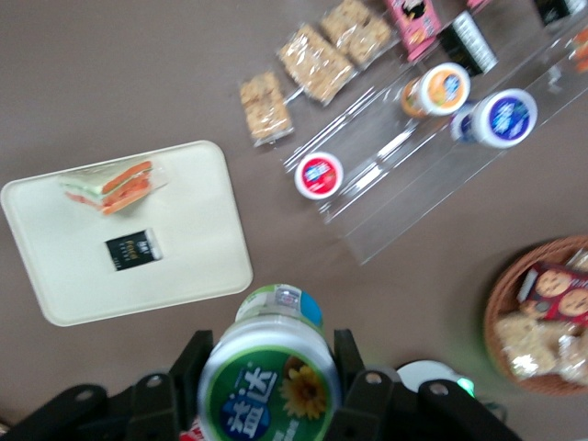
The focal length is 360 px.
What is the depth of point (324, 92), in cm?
52.0
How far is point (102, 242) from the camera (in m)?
0.604
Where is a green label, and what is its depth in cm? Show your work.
Location: (268, 394)
Edges: (208, 394), (329, 394)
Size in the image = 329 - 208 = 121 px
Actual size ≈ 4.4 cm
Distance from the camera = focal length * actual size / size in the image = 360 * 4.4 / 121 = 13.1 cm
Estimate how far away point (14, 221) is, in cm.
59.4
